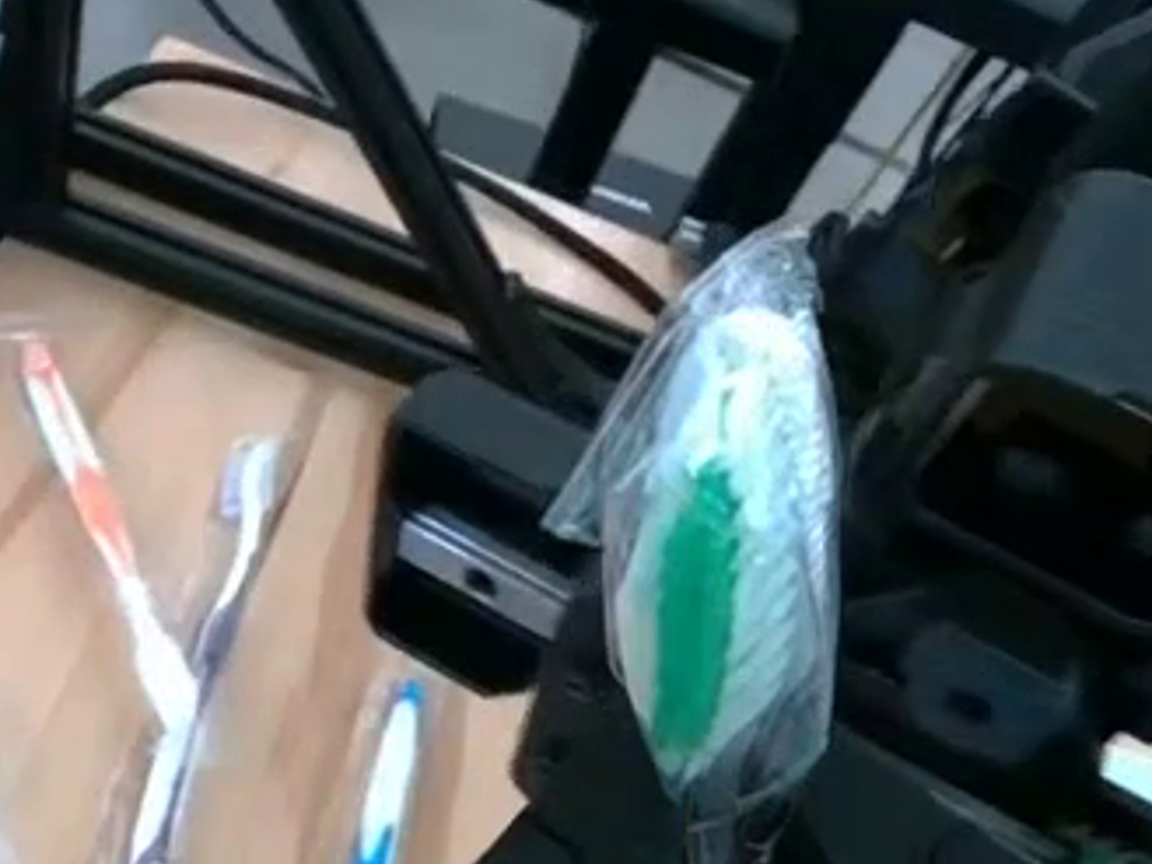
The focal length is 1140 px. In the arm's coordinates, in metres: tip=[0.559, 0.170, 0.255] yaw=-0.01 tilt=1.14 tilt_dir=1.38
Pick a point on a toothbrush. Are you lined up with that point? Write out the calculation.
Toothbrush: at (702, 610)
Going straight down, the gripper lands: below the image
Gap right in the image ≈ -0.014 m
Gap up in the image ≈ -0.009 m, after correcting for the viewing angle (in raw pixels, the point is above the landing spot)
Image right, in the arm's axes = (cos(yaw), sin(yaw)) = (cos(-0.01), sin(-0.01)) = (1.000, -0.010)
Image up, in the arm's axes = (-sin(yaw), cos(yaw)) = (0.010, 1.000)
Move = gap right × image right + gap up × image up = -0.014 × (1.000, -0.010) + (-0.009) × (0.010, 1.000) = (-0.014, -0.009) m
Target = tip + move = (0.559, 0.170) + (-0.014, -0.009) = (0.545, 0.161) m
Distance to move = √((-0.014)² + (-0.009)²) = 0.017 m
Lined up (within 0.02 m)? 0.017 < 0.02, so yes
